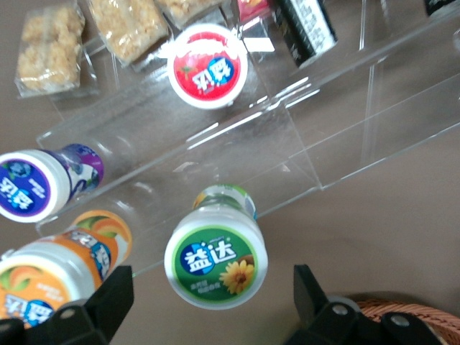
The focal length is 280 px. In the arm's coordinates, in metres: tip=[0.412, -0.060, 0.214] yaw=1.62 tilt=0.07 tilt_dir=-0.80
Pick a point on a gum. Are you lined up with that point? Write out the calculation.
Gum: pixel (216, 259)
Spot straight below the gripper: (215, 268)
Error right in the image ≈ 0.001 m
Error up in the image ≈ 0.010 m
Image right, in the arm's axes = (cos(yaw), sin(yaw)) = (cos(1.62), sin(1.62)) = (-0.049, 0.999)
Image up, in the arm's axes = (-sin(yaw), cos(yaw)) = (-0.999, -0.049)
Move = error right * image right + error up * image up = 0.001 * (-0.049, 0.999) + 0.010 * (-0.999, -0.049) = (-0.010, 0.001) m
Target = tip + move = (0.412, -0.060) + (-0.010, 0.001) = (0.402, -0.059) m
Distance to move = sqrt((-0.010)^2 + 0.001^2) = 0.010 m
Lined up (within 0.02 m)? 0.010 < 0.02, so yes
